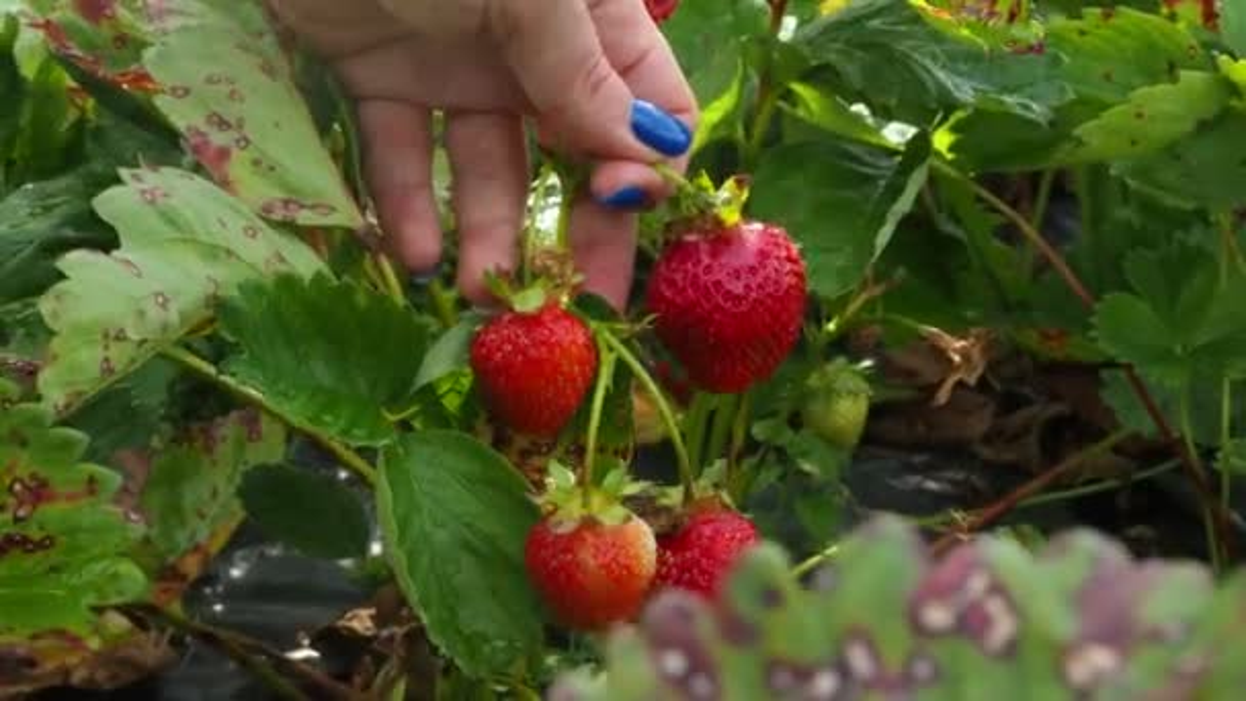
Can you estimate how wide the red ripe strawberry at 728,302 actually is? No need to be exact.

Approx. 4cm.

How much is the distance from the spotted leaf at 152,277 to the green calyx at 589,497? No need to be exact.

Approx. 11cm.

